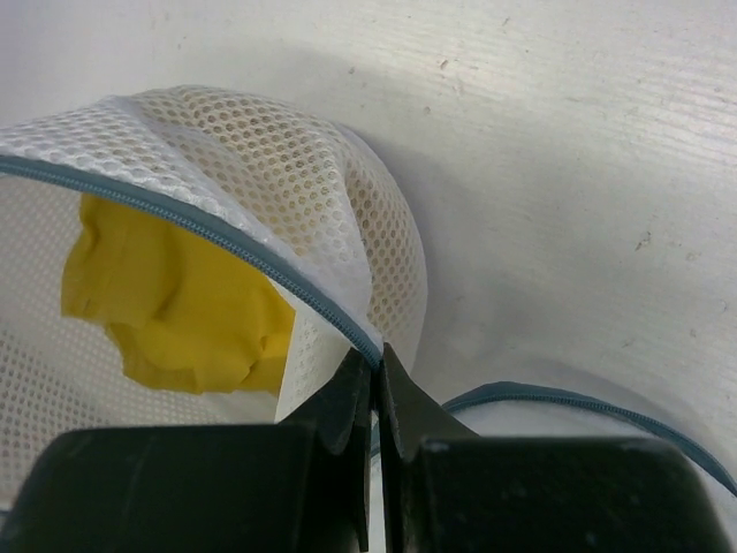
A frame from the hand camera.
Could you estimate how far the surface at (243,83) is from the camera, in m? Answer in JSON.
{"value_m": 0.234}
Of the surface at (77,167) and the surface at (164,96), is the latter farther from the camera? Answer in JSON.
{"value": true}
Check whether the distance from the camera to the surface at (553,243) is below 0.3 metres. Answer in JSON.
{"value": true}
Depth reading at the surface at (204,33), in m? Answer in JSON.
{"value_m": 0.241}
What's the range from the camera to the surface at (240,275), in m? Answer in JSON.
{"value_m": 0.215}
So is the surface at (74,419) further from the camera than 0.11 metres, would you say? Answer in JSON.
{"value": true}
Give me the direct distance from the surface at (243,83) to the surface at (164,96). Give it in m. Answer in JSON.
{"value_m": 0.120}
